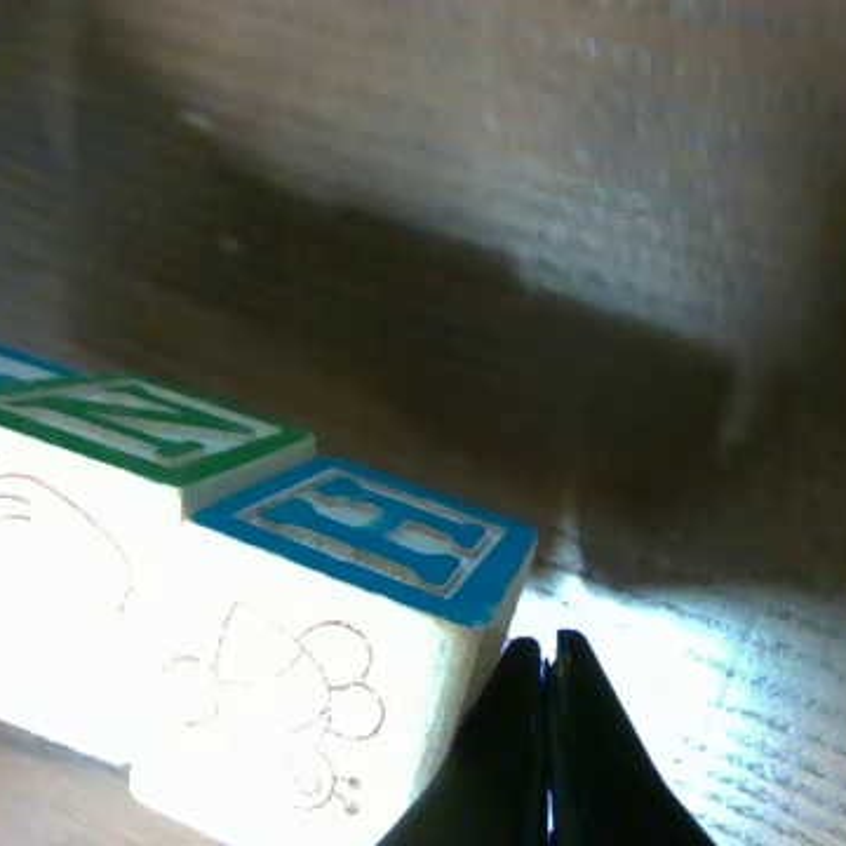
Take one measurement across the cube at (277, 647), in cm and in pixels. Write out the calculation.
Physical size ≈ 2.9 cm
Endpoints: (173, 613), (460, 709)
Apparent size = √((460 - 173)² + (709 - 613)²) = 303 px
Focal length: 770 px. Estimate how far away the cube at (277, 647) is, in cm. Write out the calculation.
Distance = focal length × physical size / apparent size = 770 × 2.9 / 303 = 7.4 cm
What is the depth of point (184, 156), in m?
0.109
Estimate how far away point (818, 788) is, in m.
0.104
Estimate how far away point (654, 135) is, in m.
0.089
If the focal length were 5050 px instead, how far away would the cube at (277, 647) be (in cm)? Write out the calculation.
Distance = focal length × physical size / apparent size = 5050 × 2.9 / 303 = 48.3 cm
